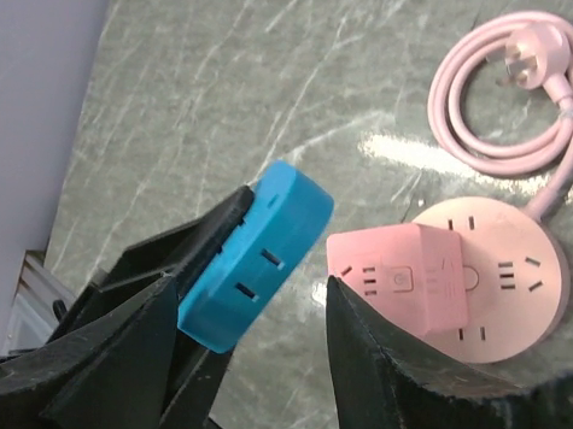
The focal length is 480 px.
**Question:** Filling the blank in 'the pink cube at <408, 276> is to the ___ of the plug at <257, 252>', which word makes it false, left or right?
A) left B) right
**Answer:** A) left

**Question:** If a robot asked for the leftmost of the plug at <257, 252> and the pink cube at <408, 276> picked the plug at <257, 252>, did it make a mistake?
A) no B) yes
**Answer:** A) no

